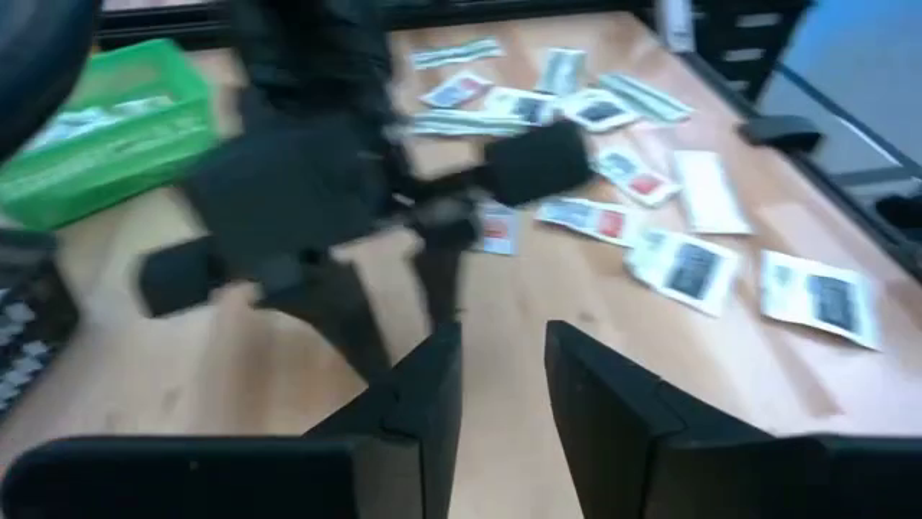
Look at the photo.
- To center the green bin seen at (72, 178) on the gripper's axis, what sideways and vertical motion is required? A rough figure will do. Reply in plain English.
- Relative to where the gripper currently aims, the green bin lies 26 centimeters left and 1 centimeter up.
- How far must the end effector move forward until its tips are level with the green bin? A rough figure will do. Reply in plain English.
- The fingertips would draw level with the green bin after a forward move of 20 centimeters.
